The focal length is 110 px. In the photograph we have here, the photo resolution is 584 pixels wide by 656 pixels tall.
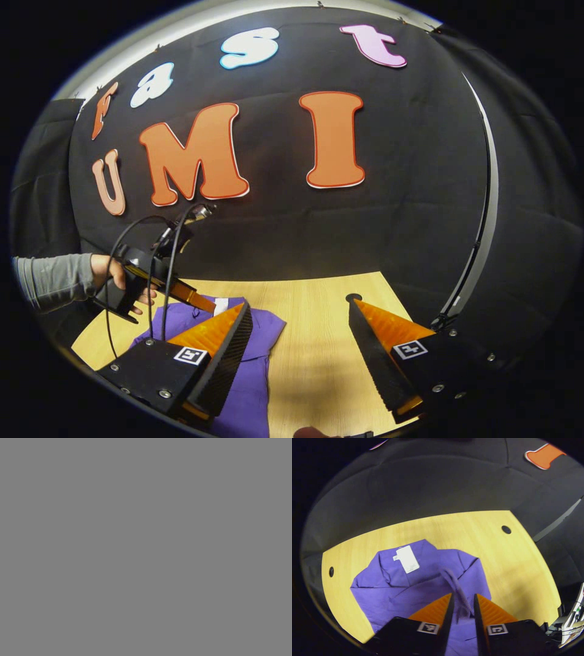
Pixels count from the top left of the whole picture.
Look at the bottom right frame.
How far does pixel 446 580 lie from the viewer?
12.60 inches

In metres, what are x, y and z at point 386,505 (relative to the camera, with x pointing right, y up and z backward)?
(-0.175, 0.149, -0.299)

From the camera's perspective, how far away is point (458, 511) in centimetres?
48.4

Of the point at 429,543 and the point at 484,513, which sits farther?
the point at 484,513

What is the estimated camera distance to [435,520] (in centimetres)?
46.6

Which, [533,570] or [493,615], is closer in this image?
[493,615]

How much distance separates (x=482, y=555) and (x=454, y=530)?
166 millimetres

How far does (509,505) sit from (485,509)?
163 millimetres

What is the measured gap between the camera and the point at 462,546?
0.40 m

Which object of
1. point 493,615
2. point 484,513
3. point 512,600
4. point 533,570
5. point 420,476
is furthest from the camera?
point 484,513

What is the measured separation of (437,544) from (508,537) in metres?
0.34

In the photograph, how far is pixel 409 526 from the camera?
0.44 metres

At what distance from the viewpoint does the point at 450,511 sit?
464 millimetres

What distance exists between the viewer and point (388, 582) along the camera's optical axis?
0.32 m

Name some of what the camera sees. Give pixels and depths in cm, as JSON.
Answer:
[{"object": "ribbed cuff", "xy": [456, 584], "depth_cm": 30.1}, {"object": "purple knit garment", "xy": [406, 582], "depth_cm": 32.6}, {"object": "pale wooden table", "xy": [518, 565], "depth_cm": 35.9}]

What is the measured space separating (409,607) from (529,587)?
0.47 m

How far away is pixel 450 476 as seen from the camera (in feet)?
0.80

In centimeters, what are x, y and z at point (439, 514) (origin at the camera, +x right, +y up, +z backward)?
(0.0, 16.5, -47.3)
